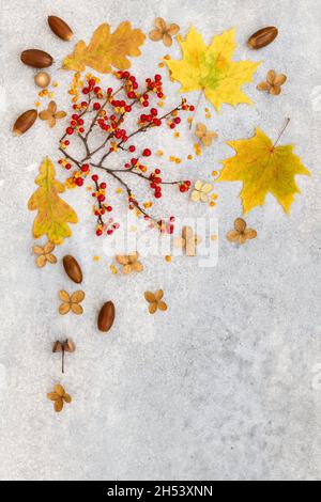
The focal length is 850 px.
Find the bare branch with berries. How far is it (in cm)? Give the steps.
Location: (115, 140)
Opposite edges: (115, 74), (117, 228)
Size in the image = sqrt((117 - 115)**2 + (228 - 74)**2) = 154 px
True size ~ 14.1 cm
Depth = focal length * true size / size in the image = 850 * 14.1 / 154 = 77.8 cm
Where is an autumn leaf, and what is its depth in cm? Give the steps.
Location: (213, 68)
Opposite edges: (180, 43), (250, 100)
Size in the image = sqrt((250 - 180)**2 + (100 - 43)**2) = 90 px
True size ~ 8.5 cm
Depth = focal length * true size / size in the image = 850 * 8.5 / 90 = 80.3 cm
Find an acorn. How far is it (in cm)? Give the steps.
Location: (36, 59)
Opposite edges: (20, 56), (52, 62)
Size in the image = sqrt((52 - 20)**2 + (62 - 56)**2) = 33 px
True size ~ 2.9 cm
Depth = focal length * true size / size in the image = 850 * 2.9 / 33 = 74.7 cm
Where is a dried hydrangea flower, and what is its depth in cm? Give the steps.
Location: (164, 32)
Opposite edges: (152, 30), (174, 35)
Size in the image = sqrt((174 - 152)**2 + (35 - 30)**2) = 23 px
True size ~ 2.1 cm
Depth = focal length * true size / size in the image = 850 * 2.1 / 23 = 77.6 cm
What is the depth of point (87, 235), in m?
0.780
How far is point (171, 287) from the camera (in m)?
0.791
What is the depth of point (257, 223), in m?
0.801
